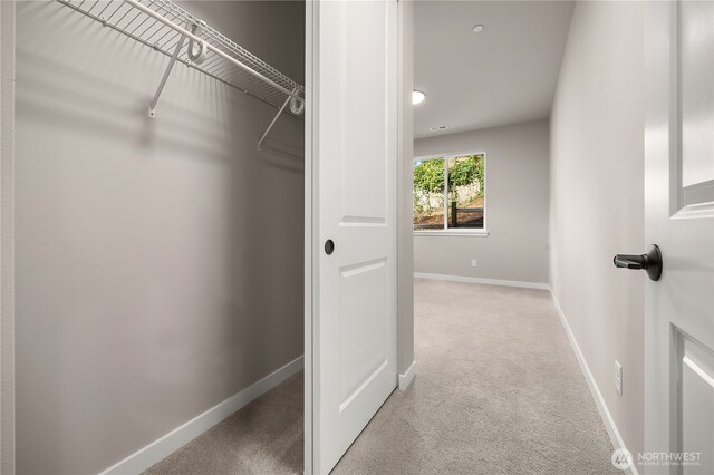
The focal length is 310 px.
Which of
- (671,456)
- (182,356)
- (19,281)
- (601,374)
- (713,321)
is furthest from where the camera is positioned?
(601,374)

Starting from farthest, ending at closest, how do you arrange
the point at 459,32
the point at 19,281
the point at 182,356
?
the point at 459,32 > the point at 182,356 > the point at 19,281

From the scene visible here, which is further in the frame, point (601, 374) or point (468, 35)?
point (468, 35)

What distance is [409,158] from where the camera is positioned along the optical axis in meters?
1.93

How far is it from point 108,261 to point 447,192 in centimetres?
549

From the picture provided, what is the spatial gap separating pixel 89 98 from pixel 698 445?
172 centimetres

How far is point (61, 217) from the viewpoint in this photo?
100 cm

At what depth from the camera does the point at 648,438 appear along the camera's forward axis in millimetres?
616

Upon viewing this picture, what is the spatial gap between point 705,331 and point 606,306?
133 centimetres

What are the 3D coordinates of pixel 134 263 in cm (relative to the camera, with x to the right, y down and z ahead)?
(-85, 10, 118)

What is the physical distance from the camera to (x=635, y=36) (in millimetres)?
1077

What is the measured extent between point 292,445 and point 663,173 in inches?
59.5

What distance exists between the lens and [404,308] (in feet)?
6.04

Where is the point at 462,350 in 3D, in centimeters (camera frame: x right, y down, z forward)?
(82, 88, 240)

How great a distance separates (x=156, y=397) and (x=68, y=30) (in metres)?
1.34

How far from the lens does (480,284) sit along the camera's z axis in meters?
5.27

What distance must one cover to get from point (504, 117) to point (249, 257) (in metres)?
4.73

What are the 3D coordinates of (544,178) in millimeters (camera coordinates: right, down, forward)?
(2989, -931, 4918)

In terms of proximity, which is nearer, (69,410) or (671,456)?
(671,456)

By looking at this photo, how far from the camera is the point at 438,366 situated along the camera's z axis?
2131 mm

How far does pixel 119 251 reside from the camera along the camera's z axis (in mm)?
1138

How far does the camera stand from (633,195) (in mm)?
1116

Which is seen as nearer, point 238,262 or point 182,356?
point 182,356
